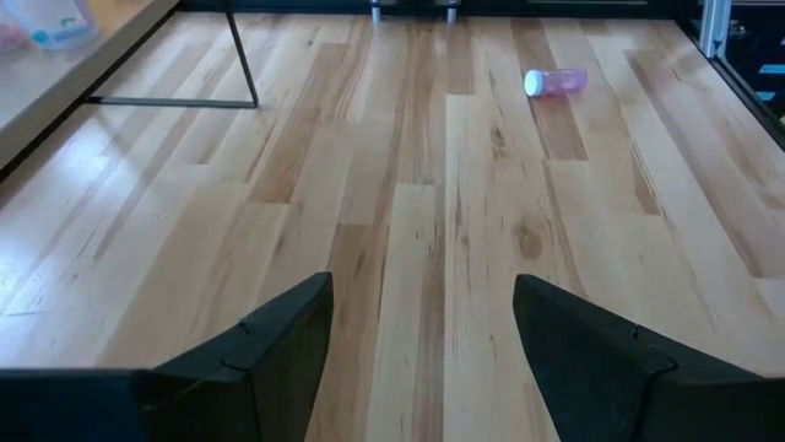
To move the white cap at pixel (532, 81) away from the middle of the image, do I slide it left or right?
right
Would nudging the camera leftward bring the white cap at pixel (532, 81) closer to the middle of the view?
no
